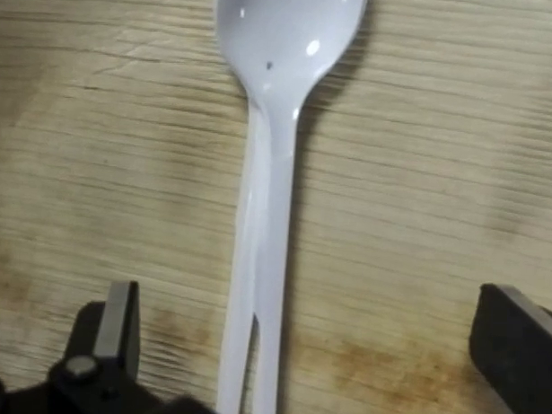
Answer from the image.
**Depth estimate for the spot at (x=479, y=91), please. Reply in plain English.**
Estimated at 176 mm.

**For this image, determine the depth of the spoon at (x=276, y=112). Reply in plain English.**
Somewhere near 166 mm.

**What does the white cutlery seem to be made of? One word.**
plastic

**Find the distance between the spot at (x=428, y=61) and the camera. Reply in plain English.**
It's 175 mm away.

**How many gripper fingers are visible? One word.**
two

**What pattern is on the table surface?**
wood grain lines

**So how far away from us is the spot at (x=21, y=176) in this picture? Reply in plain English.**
Depth: 164 mm.

